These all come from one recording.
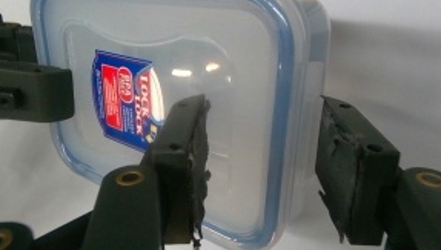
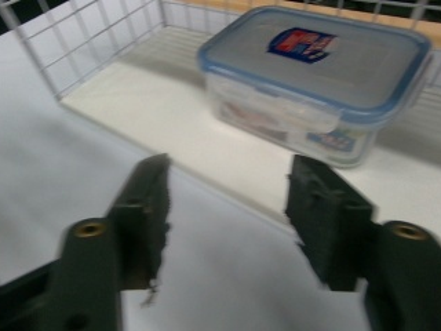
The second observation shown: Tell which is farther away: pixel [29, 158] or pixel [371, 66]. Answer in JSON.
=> {"value": "pixel [29, 158]"}
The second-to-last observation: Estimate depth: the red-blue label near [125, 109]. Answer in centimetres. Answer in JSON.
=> {"value_cm": 11.3}
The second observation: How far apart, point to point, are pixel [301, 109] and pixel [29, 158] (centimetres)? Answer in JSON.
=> {"value_cm": 21.5}
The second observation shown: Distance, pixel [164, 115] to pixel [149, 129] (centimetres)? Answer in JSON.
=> {"value_cm": 1.8}
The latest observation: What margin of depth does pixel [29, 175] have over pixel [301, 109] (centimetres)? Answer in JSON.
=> {"value_cm": 5.7}
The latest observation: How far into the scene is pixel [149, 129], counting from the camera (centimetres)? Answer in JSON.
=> {"value_cm": 23.0}
